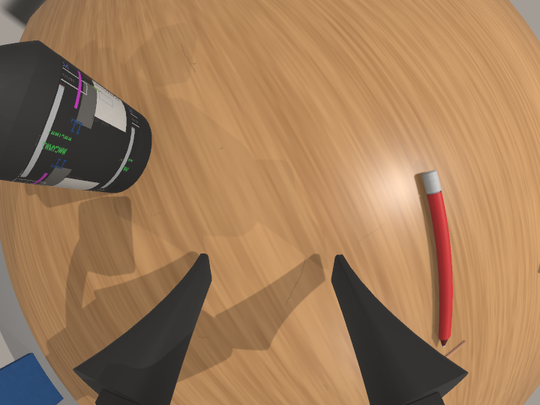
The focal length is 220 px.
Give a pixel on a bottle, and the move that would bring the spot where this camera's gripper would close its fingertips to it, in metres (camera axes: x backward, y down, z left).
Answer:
(66, 125), offset (0.052, -0.061, 0.076)

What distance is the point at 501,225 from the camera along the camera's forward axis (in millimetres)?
110

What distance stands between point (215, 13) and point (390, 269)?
21.9 centimetres

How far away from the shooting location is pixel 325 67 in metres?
0.117

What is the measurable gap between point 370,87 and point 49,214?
26.7 cm

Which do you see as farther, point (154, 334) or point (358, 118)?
point (358, 118)

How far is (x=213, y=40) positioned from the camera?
4.70 inches

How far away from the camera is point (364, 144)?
0.376ft

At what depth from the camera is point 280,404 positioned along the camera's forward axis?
11.0 centimetres

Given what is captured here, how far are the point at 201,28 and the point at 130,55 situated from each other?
0.062m

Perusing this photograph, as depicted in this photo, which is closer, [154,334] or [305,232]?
[154,334]

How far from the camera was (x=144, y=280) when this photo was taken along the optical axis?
115 mm

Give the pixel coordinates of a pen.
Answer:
[441,253]

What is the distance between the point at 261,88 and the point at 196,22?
0.088 m

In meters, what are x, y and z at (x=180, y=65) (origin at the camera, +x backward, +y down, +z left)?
(-0.119, -0.093, 0.061)

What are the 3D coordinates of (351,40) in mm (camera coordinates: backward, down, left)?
(-117, -115, -58)

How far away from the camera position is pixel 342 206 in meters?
0.114

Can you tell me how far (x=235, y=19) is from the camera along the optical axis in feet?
0.393
